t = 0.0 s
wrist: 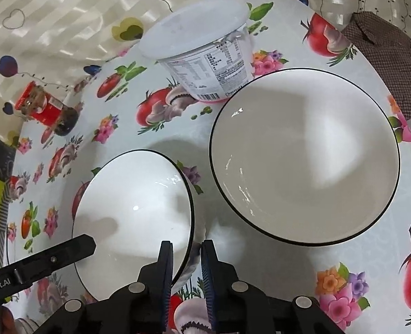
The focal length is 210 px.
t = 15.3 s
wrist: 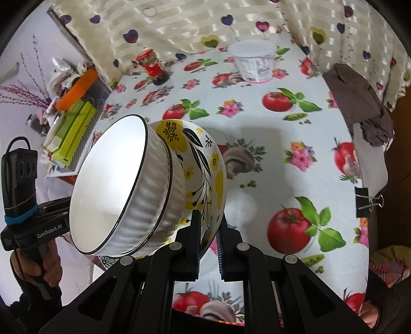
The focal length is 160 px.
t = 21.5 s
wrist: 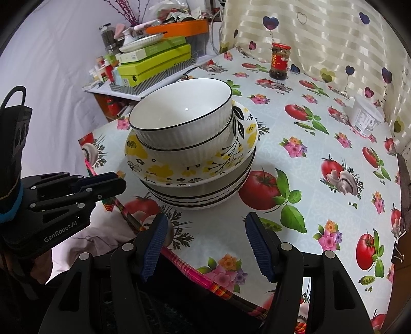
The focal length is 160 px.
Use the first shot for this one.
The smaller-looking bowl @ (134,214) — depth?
I'd say 162 millimetres.

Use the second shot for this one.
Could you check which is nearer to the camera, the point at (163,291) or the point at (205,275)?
Pretty sure it's the point at (163,291).

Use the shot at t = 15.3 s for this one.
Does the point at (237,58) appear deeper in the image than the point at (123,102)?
no

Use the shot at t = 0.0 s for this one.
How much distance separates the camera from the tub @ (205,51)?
It's 157 millimetres away.

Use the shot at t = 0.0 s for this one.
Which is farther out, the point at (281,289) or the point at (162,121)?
The farther one is the point at (162,121).

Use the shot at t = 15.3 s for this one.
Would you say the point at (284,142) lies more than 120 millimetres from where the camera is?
yes

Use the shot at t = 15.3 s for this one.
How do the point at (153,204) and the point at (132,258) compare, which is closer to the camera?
The point at (132,258), I think.

